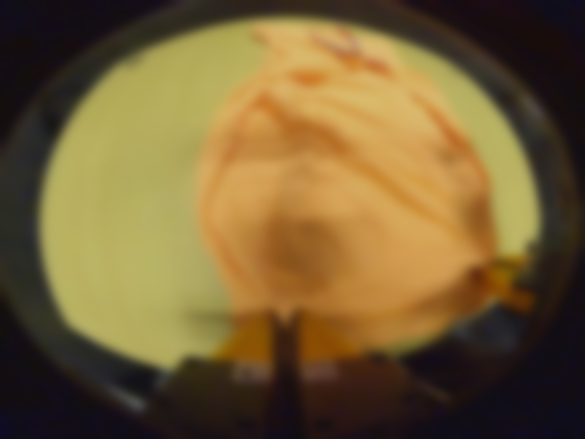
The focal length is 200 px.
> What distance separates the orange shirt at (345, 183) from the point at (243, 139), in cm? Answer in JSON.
{"answer_cm": 9.2}
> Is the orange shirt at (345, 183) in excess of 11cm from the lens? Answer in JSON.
{"answer": true}
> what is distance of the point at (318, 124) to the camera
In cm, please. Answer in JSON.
{"answer_cm": 14.3}
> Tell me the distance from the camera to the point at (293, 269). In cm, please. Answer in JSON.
{"answer_cm": 13.6}
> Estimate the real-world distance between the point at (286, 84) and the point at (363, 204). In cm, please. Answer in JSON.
{"answer_cm": 14.7}
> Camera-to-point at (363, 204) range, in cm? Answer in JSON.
{"answer_cm": 14.3}
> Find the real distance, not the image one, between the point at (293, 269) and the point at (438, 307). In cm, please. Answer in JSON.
{"answer_cm": 17.2}
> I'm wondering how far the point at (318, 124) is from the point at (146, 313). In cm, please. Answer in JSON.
{"answer_cm": 26.1}
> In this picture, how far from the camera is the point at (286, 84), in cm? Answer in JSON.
{"answer_cm": 14.4}
